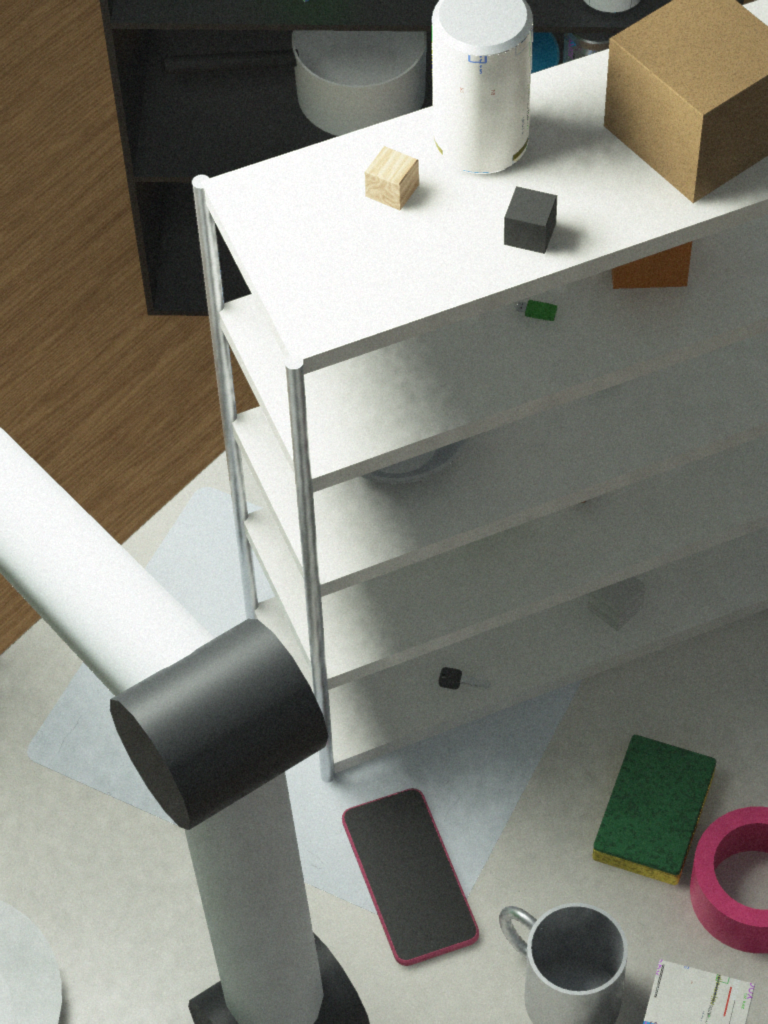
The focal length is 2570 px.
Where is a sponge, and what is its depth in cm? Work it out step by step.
Location: (654, 809)
Edges: (633, 872), (674, 746)
Size in pixels = √((674 − 633)² + (872 − 746)²) = 133 px
Real size ≈ 11.3 cm
Distance from the camera = focal length × real size ÷ size in pixels = 2570 × 11.3 ÷ 133 = 218.4 cm
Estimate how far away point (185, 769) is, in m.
1.515
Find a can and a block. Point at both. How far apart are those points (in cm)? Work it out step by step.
Can: at (481, 82), depth ≈ 168.8 cm
Block: at (530, 219), depth ≈ 170.4 cm
Offset across the image ≈ 9.4 cm
Depth offset = 170.4 − 168.8 = 1.6 cm
Total distance = √(offset across the image² + depth offset²) = √(9.4² + 1.6²) = 9.5 cm
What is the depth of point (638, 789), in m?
2.093
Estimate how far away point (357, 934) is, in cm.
205.2
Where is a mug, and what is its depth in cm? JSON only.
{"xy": [570, 963], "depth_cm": 202.9}
